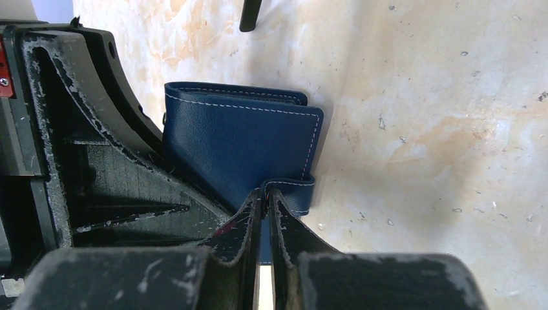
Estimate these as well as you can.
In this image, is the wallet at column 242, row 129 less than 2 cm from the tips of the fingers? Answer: No
